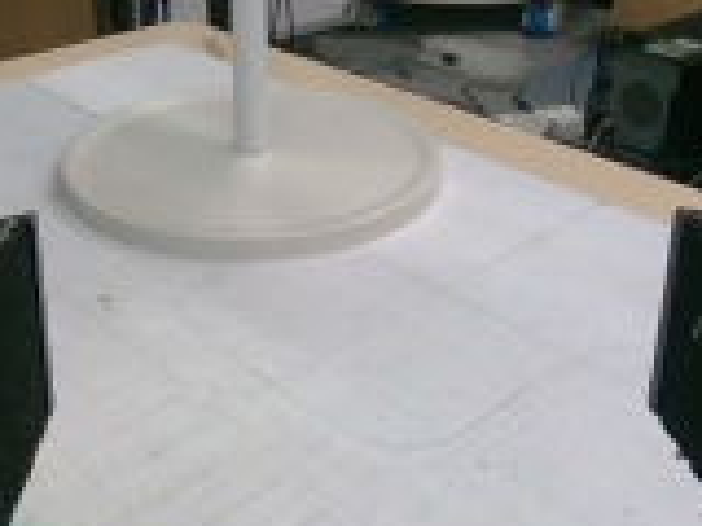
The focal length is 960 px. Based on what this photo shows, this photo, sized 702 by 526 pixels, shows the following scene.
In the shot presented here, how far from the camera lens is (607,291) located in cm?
43.0

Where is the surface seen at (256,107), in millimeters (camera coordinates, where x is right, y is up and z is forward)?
(-52, 84, 508)

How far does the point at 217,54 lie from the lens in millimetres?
760

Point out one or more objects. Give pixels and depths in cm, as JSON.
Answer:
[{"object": "stand", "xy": [247, 164], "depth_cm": 51.2}]

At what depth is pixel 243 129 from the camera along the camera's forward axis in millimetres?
514

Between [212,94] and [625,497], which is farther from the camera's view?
[212,94]

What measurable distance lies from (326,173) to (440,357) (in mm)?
155

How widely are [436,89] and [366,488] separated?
2.311 metres

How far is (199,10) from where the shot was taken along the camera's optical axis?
59.64 inches

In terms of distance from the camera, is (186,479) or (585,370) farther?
(585,370)

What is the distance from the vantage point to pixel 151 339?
0.384m

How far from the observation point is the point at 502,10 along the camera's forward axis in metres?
3.041

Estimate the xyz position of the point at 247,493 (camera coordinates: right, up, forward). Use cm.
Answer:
(-3.4, -7.5, 31.1)

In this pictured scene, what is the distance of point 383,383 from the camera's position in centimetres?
36.5

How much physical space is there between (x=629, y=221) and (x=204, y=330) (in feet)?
0.743

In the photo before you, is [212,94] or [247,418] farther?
[212,94]

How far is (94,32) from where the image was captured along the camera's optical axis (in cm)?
211.6

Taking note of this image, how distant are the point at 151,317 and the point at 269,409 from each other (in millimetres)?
81
